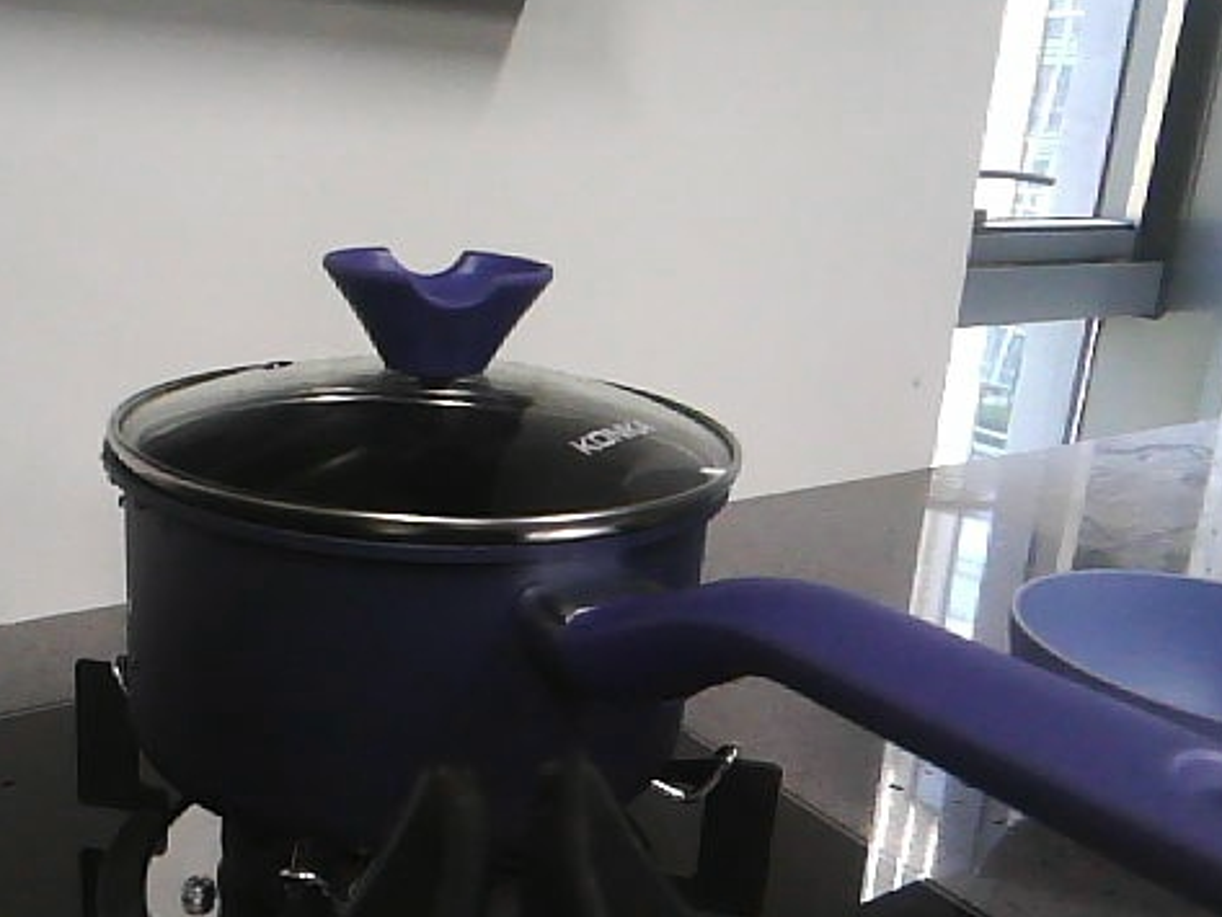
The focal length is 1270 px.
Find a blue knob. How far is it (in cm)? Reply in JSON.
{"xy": [437, 303], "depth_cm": 33.0}
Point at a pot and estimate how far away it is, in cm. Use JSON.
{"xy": [360, 654], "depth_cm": 28.1}
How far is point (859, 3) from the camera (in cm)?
75.4
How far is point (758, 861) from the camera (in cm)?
39.5
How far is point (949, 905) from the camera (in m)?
0.414
